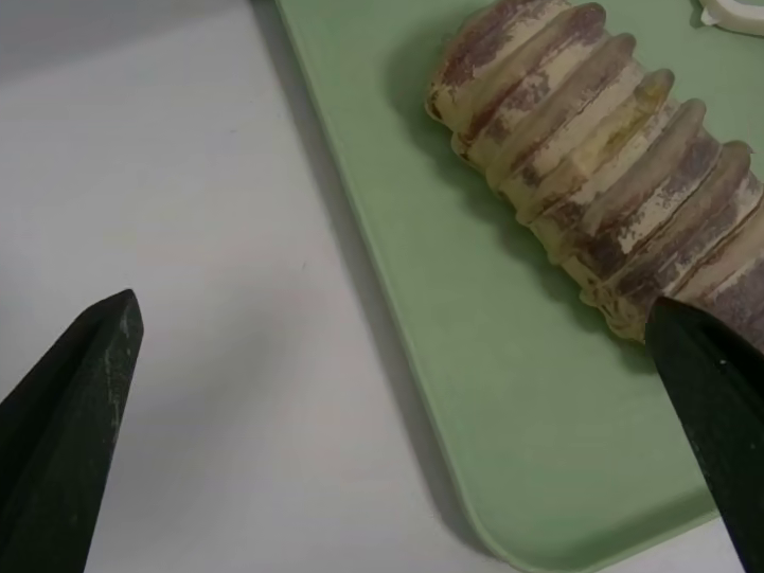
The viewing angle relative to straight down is 14°.
